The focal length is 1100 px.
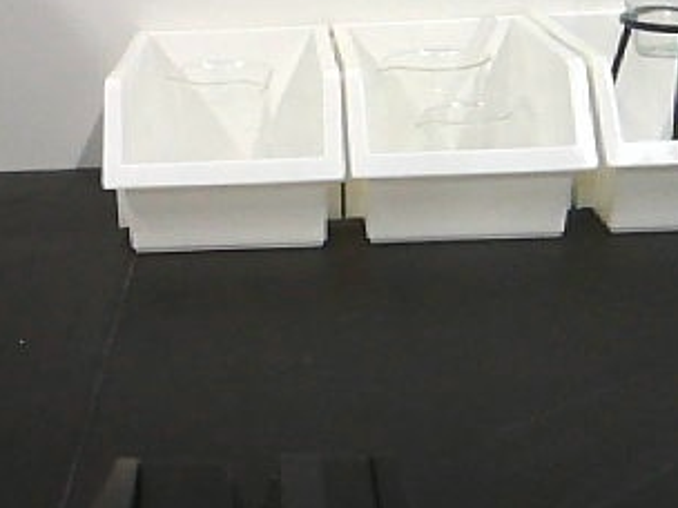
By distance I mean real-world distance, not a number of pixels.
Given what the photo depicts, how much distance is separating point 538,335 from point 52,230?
1.163 feet

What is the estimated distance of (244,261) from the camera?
703 millimetres

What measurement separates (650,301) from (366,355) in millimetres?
172

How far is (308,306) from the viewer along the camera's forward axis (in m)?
0.637

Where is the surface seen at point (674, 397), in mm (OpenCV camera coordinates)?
(157, 68, 534)

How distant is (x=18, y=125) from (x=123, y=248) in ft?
0.756

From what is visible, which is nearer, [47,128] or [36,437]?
[36,437]

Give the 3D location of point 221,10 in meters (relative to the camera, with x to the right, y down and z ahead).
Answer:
(-0.093, -0.194, 0.873)

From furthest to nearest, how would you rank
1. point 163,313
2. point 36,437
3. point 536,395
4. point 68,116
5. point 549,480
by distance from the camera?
1. point 68,116
2. point 163,313
3. point 536,395
4. point 36,437
5. point 549,480

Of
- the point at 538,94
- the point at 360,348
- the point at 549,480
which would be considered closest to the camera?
the point at 549,480

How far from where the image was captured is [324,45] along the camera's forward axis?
852 millimetres

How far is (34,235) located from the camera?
2.476ft

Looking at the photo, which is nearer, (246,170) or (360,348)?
(360,348)

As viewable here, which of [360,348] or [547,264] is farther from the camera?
[547,264]

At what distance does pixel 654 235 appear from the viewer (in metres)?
0.732

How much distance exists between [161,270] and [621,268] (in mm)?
282

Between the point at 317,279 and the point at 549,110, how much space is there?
7.90 inches

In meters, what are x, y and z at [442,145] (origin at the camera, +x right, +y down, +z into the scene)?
(0.071, -0.074, 0.766)

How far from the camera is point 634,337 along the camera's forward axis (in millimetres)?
594

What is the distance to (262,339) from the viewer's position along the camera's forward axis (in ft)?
1.961

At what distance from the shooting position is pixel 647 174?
0.716 metres

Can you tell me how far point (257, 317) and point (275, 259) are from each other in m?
0.087

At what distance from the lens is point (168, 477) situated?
0.108 meters
